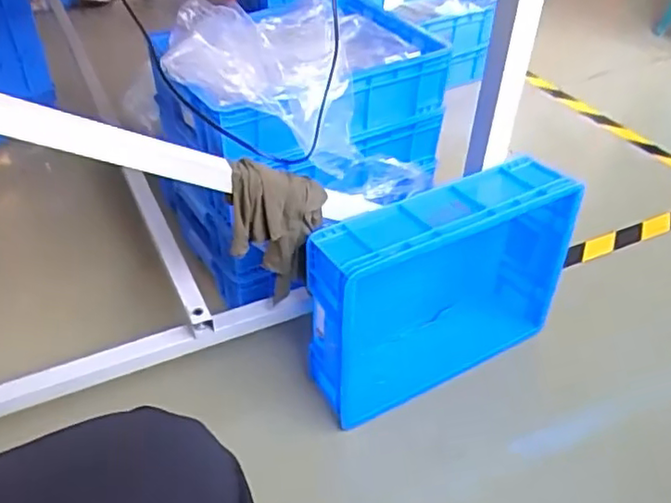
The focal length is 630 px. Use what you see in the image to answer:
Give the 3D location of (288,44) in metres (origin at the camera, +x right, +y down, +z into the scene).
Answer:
(-0.076, -0.333, 1.013)

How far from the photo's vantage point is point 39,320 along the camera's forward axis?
1394mm

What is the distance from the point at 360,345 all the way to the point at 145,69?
30.42 inches

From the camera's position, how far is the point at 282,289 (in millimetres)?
916

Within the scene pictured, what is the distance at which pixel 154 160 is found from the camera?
712 mm

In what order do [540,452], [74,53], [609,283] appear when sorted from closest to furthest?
[540,452] → [609,283] → [74,53]

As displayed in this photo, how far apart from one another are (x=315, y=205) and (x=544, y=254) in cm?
40.9

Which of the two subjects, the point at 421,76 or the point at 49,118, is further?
the point at 421,76

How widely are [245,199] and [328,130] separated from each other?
0.492 ft

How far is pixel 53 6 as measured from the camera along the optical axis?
2.105 meters

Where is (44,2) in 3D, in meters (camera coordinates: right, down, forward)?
(-1.015, -0.870, 2.130)

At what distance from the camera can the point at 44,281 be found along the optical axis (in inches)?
55.87

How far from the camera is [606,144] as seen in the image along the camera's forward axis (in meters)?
1.550

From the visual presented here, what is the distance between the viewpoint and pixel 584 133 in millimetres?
1586

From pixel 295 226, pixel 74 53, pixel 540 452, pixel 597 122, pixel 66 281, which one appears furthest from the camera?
pixel 74 53

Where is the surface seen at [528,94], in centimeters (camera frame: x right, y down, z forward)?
(48.9, -40.0, 167.0)

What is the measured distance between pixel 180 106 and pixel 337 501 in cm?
61.0

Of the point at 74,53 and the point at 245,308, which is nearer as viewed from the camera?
the point at 245,308

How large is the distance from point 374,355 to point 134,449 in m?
0.626

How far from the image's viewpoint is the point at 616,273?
123.3cm

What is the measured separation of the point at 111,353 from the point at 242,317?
193 millimetres

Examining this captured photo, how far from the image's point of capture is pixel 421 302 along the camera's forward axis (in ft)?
3.514

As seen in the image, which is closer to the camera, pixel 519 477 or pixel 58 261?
pixel 519 477
